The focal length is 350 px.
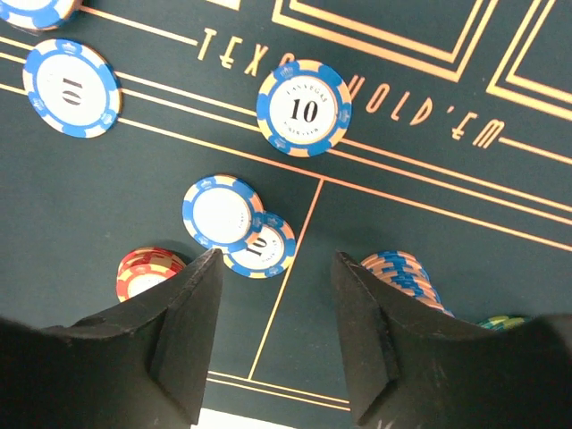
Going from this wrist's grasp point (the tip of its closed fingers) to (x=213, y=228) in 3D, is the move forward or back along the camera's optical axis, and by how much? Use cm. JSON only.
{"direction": "forward", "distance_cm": 2.5}

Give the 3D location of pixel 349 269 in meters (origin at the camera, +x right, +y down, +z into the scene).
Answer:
(0.022, 0.019, 0.118)

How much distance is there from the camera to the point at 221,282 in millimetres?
157

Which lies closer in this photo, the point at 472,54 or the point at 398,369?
the point at 398,369

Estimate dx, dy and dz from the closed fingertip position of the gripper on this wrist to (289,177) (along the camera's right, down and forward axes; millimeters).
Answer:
(5, -35, 15)

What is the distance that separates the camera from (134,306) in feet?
0.281

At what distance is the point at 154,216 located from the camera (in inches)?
6.97

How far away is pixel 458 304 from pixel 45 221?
0.746ft

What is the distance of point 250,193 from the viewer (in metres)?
0.166

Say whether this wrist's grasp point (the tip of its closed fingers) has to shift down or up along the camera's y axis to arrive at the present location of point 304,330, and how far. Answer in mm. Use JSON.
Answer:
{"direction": "down", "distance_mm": 51}

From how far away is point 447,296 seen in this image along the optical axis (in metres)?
0.193

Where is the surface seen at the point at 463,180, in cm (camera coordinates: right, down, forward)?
(8.3, -1.5, 16.2)

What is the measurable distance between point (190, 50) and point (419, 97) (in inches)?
3.77

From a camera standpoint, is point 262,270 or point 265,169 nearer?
point 265,169

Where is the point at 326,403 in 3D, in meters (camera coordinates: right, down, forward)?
(0.029, 0.131, 0.241)

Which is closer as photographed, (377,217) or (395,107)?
(395,107)

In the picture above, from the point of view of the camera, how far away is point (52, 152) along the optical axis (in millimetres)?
163

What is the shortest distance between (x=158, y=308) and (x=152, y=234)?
0.106 metres

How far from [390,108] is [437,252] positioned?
0.262ft

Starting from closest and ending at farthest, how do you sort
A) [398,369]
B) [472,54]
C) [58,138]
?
[398,369]
[472,54]
[58,138]

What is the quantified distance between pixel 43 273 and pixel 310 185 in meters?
0.159

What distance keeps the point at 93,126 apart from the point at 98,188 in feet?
0.104

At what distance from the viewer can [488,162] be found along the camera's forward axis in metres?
0.157

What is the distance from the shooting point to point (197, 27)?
137 millimetres

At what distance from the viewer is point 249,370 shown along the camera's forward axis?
0.227 meters

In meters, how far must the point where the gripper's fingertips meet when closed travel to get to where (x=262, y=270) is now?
0.039

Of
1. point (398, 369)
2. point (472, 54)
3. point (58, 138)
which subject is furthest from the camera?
point (58, 138)
